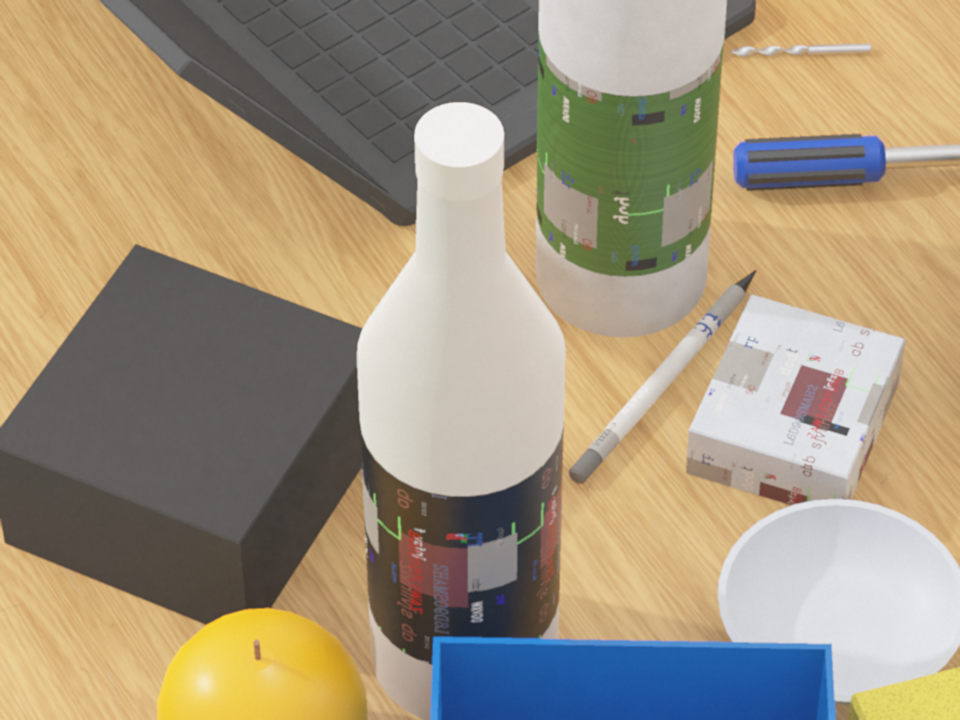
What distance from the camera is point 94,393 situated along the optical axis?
1.42 m

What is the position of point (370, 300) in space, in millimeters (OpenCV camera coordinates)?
(-48, -26, 1539)

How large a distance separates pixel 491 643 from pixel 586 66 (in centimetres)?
24.2

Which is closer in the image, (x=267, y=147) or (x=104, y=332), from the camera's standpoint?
(x=104, y=332)

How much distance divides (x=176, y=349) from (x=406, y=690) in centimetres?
17.2

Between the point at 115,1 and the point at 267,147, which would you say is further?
the point at 267,147

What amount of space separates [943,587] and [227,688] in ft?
0.99

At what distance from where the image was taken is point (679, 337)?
1.52 meters

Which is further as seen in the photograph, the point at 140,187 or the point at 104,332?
the point at 140,187

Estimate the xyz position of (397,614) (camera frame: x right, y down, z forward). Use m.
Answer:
(-0.032, 0.098, 1.352)

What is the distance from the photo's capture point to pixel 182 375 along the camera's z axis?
1.42 meters

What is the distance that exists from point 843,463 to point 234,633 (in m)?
0.27

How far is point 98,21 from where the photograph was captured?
1.65 m

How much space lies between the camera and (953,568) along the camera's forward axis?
1.41 meters

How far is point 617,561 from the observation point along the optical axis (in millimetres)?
1447

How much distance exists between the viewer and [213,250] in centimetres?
155.8

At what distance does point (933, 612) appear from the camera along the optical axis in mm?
1417
